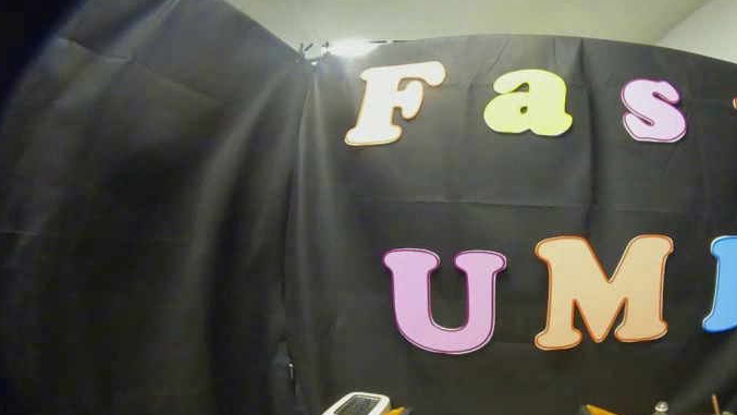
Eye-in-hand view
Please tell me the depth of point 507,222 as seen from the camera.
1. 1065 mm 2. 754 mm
2.

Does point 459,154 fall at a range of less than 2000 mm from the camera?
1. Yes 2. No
1.

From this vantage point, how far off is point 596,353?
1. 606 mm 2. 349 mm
1.

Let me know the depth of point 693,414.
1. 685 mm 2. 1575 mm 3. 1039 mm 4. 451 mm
4.

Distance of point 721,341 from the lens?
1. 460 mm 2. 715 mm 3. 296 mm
1.

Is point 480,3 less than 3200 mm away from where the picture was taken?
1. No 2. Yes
2.

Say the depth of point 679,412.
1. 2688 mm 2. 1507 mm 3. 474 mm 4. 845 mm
3.

